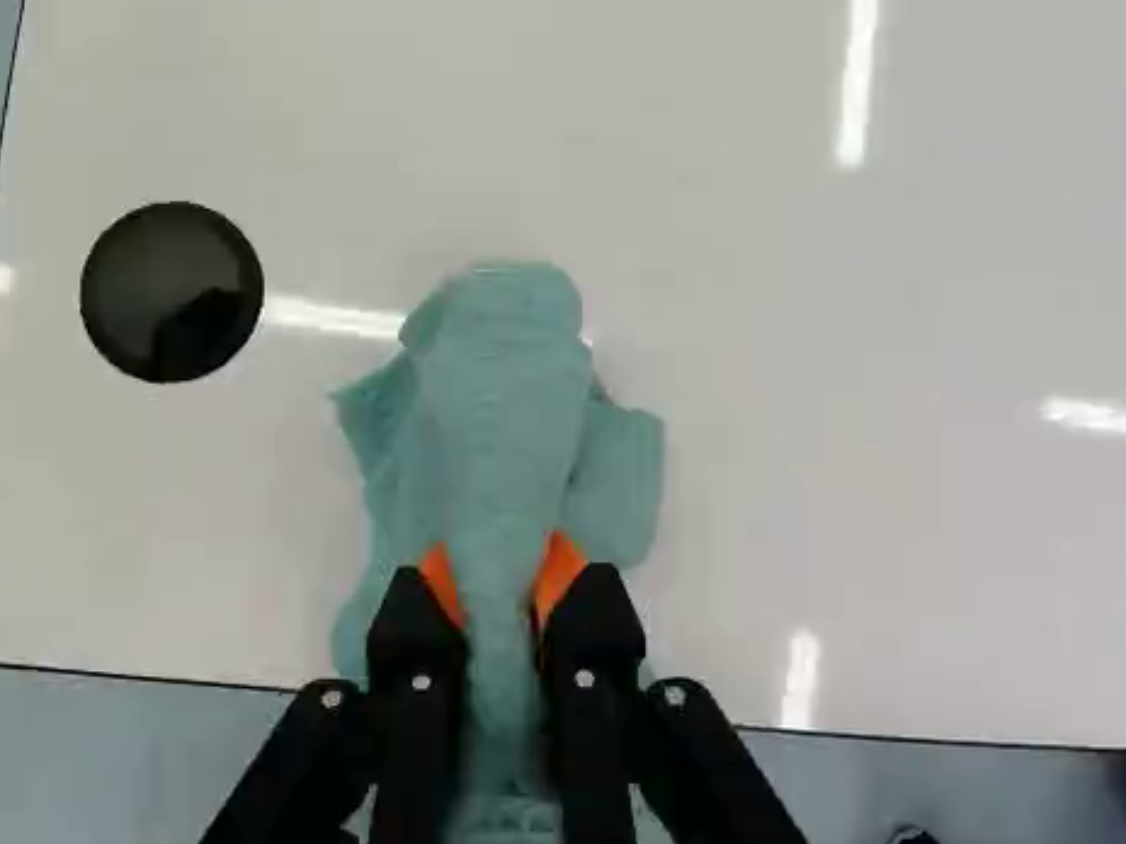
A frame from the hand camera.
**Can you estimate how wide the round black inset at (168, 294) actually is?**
0.090 meters.

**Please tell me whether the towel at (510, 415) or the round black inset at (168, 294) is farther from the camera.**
The round black inset.

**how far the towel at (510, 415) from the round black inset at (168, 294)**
0.218 meters.

